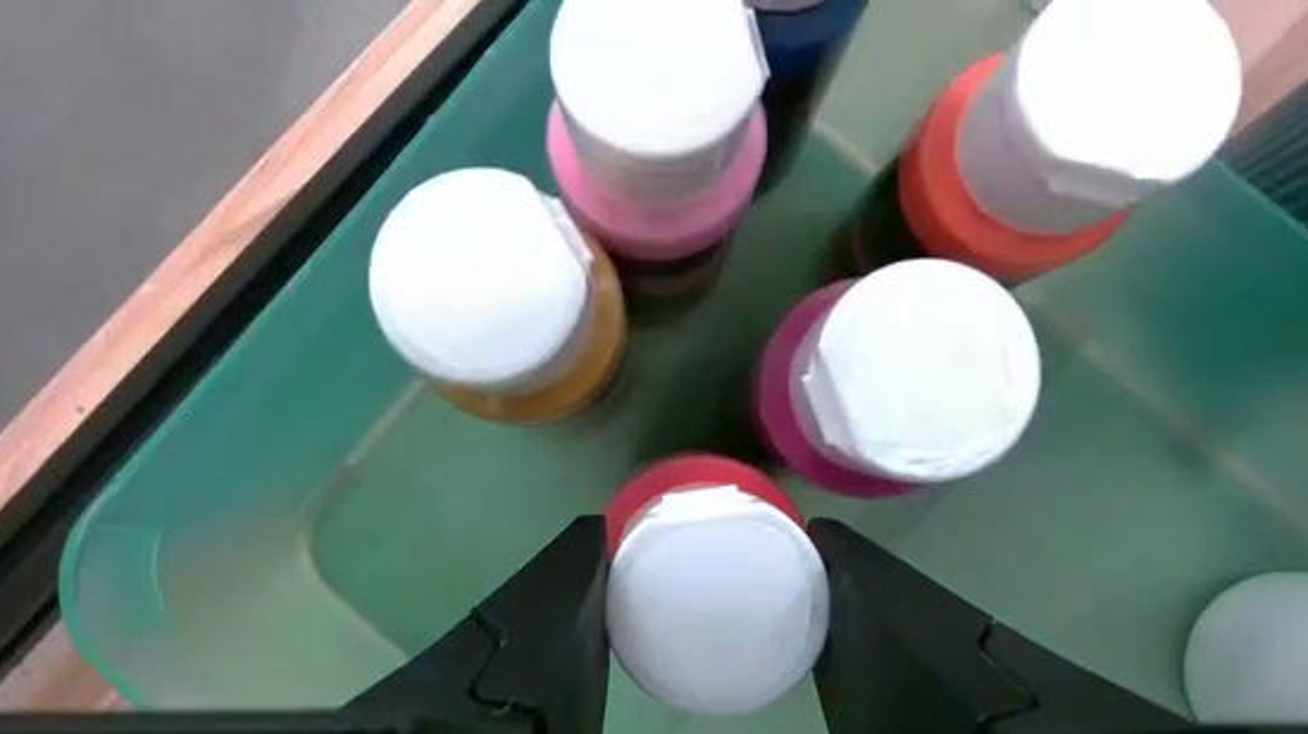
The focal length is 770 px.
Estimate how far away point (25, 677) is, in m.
0.192
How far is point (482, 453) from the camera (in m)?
0.193
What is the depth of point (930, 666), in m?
0.068
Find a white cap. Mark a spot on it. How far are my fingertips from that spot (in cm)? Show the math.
Where the fingertips would meet: pixel (711, 571), depth ≈ 11.0 cm
White cap: pixel (482, 253), depth ≈ 9.3 cm
Forward = object depth − fingertip depth = 9.3 − 11.0 = -1.7 cm
Right of the fingertips ≈ -2.9 cm
Down from the fingertips ≈ -4.1 cm
Total distance = √(forward² + right² + down²) = √((-1.7)² + (-2.9)² + (-4.1)²) = 5.3 cm
